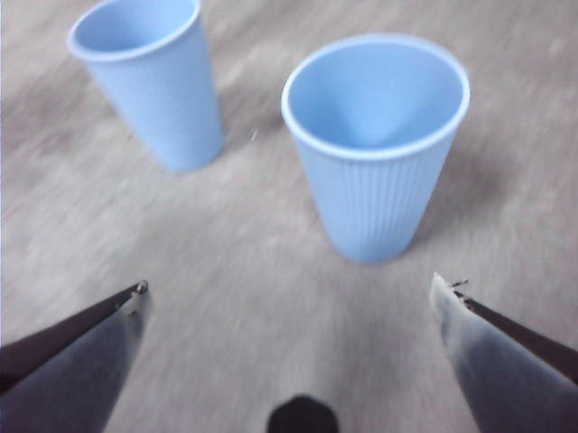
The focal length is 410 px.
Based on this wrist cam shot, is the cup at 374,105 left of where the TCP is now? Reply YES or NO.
NO

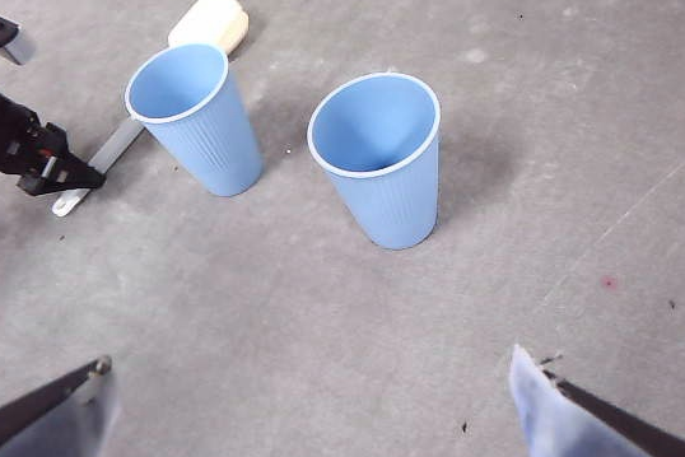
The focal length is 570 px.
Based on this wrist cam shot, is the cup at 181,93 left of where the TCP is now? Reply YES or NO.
YES

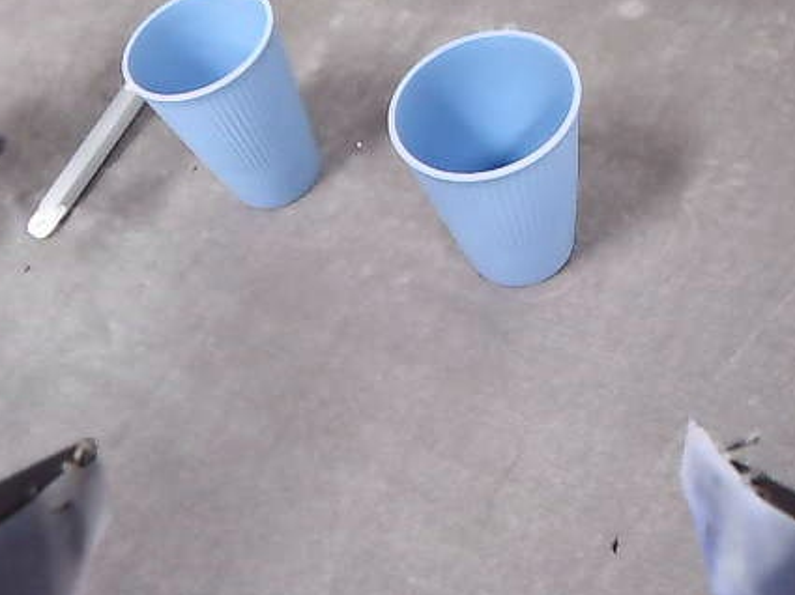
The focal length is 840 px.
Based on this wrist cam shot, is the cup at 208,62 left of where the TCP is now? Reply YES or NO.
YES

